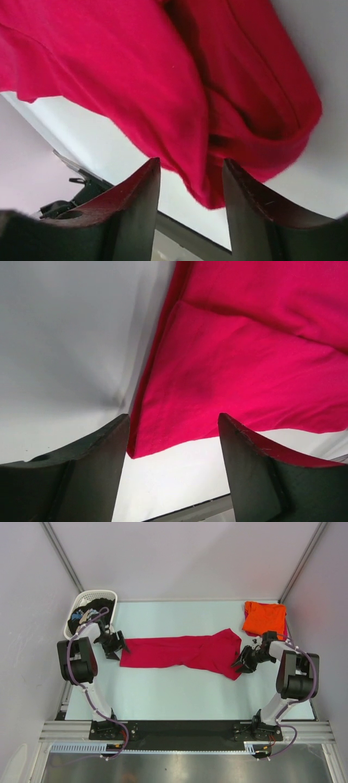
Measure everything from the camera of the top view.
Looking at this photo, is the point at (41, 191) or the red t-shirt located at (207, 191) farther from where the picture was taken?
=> It would be the point at (41, 191).
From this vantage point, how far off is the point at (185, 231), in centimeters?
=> Somewhere near 43.8 centimeters.
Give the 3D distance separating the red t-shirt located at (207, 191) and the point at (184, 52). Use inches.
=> The distance is about 3.5 inches.
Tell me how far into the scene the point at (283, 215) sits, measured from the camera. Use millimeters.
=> Somewhere near 70 millimeters.
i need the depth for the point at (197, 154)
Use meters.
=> The depth is 0.158 meters.
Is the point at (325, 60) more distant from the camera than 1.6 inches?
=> yes
